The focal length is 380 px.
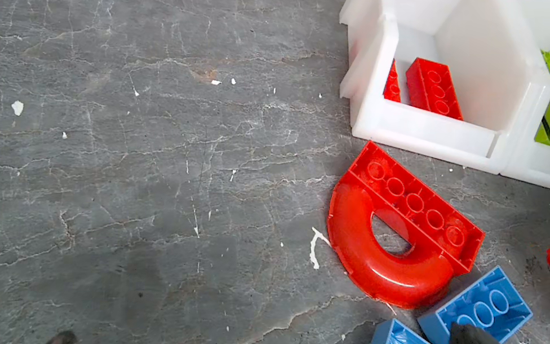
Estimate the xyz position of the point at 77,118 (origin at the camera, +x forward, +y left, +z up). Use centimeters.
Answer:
(24.2, 12.8, 3.3)

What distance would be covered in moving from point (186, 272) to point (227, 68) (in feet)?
0.501

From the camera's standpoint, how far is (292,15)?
0.350 m

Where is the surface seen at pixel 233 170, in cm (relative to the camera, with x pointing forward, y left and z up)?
(25.7, 2.8, 0.2)

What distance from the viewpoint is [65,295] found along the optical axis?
197 mm

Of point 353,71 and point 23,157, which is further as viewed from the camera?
point 353,71

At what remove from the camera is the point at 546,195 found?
33.1 centimetres

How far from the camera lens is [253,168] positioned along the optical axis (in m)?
0.262

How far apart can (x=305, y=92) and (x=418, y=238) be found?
0.134m

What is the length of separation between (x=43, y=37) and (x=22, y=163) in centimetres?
9.7

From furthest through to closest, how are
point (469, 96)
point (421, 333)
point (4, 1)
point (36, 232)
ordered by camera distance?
point (469, 96), point (4, 1), point (421, 333), point (36, 232)

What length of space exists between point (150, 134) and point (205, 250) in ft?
0.270

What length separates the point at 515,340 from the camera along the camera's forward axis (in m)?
0.259

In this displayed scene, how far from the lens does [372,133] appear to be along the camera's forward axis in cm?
26.6

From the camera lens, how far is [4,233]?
0.201 meters

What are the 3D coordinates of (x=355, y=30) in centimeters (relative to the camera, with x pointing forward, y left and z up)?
(33.3, -7.2, 12.0)

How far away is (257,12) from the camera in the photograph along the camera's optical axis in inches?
13.29

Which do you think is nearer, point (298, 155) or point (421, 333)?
point (421, 333)

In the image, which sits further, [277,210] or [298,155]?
[298,155]

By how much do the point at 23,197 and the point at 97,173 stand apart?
0.129 ft

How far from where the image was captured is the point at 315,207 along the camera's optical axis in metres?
0.262

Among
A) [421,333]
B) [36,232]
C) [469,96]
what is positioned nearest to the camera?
[36,232]

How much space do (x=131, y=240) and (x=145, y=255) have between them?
1.2 centimetres
